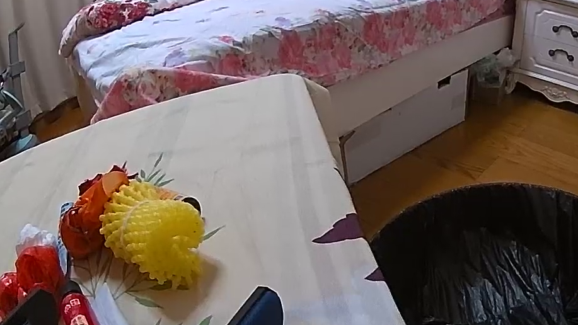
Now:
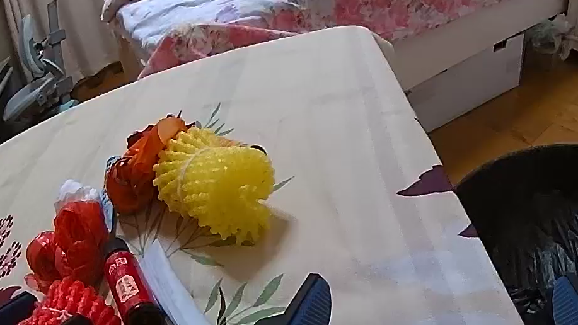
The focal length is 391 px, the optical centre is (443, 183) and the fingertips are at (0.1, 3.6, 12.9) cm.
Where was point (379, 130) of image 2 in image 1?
[302, 181]
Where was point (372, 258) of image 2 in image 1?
[290, 301]
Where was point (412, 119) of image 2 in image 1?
[332, 170]
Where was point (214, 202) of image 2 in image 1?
[151, 250]
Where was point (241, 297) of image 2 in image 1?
out of view
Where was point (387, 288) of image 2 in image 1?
out of view
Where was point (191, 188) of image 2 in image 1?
[131, 237]
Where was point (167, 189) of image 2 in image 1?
[113, 237]
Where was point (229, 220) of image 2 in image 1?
[165, 266]
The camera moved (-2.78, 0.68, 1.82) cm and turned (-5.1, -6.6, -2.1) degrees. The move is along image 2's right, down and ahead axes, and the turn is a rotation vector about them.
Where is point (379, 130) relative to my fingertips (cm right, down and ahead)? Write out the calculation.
In image 1: (302, 181)
Lens distortion: too large to triangulate
Depth by eye ≈ 26.9 cm
Right of the camera = (x - centre x) × depth / focal length = (379 - 443) × 26.9 / 391 = -4.4 cm
Down from the camera = (y - centre y) × depth / focal length = (130 - 183) × 26.9 / 391 = -3.6 cm
Offset = (right, down, depth) - fingertips = (-4.4, -3.6, 26.9) - (0.1, 3.6, 12.9) = (-4.5, -7.2, 14.0) cm
Between the fingers? no
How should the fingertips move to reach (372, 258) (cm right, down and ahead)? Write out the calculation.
In image 1: (290, 301)
Lens distortion: too large to triangulate
Depth by eye ≈ 18.9 cm
Right of the camera = (x - centre x) × depth / focal length = (372 - 443) × 18.9 / 391 = -3.4 cm
Down from the camera = (y - centre y) × depth / focal length = (258 - 183) × 18.9 / 391 = 3.6 cm
Offset = (right, down, depth) - fingertips = (-3.4, 3.6, 18.9) - (0.1, 3.6, 12.9) = (-3.5, 0.0, 6.0) cm
Between the fingers? no
